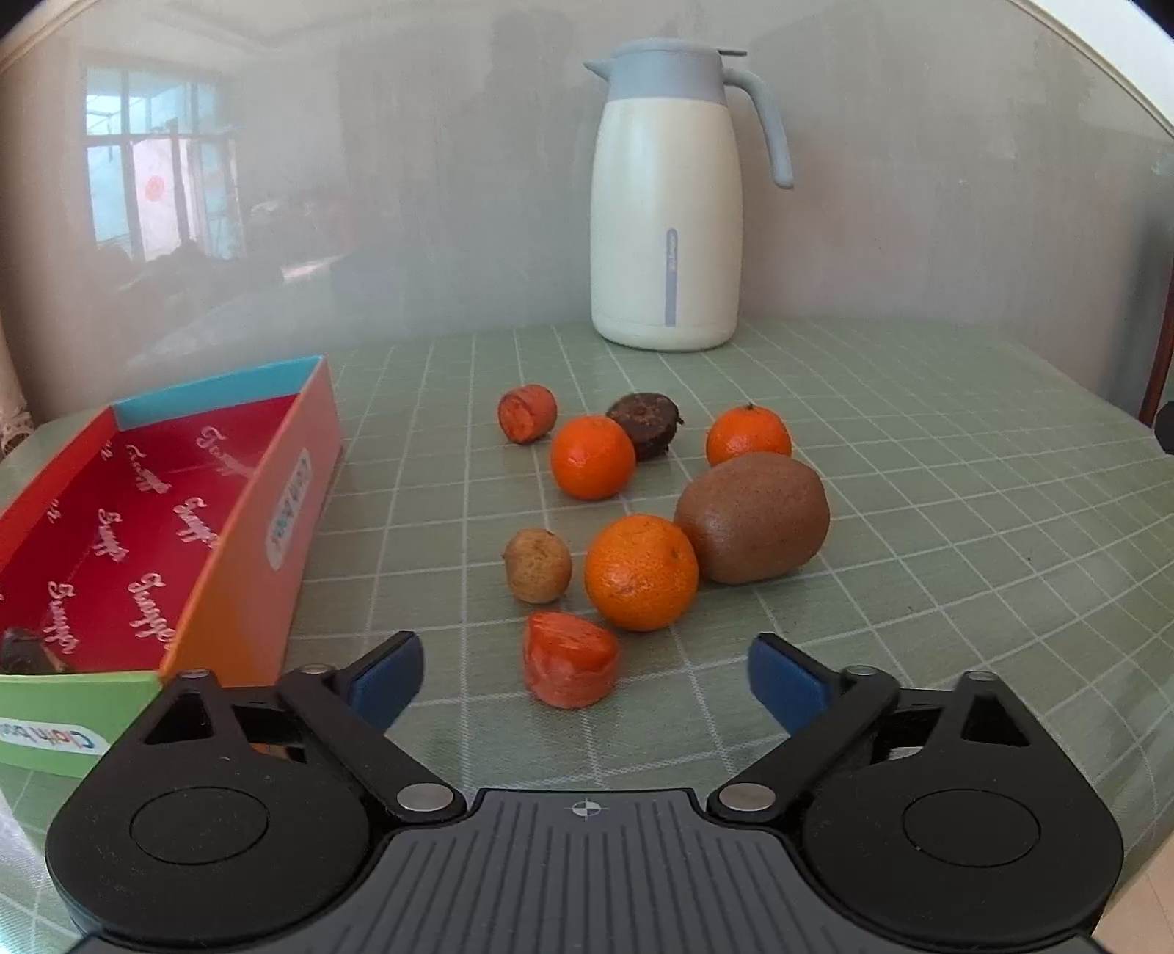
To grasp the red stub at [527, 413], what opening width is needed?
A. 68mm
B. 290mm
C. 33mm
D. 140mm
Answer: C
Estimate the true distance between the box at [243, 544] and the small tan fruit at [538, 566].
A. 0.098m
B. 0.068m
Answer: A
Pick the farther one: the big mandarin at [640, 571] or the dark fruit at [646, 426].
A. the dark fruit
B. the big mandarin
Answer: A
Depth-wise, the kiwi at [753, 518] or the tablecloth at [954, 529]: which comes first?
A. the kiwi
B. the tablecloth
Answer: A
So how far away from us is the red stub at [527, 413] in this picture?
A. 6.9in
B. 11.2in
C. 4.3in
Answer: B
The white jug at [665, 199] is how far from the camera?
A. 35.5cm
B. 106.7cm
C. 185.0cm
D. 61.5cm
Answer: A
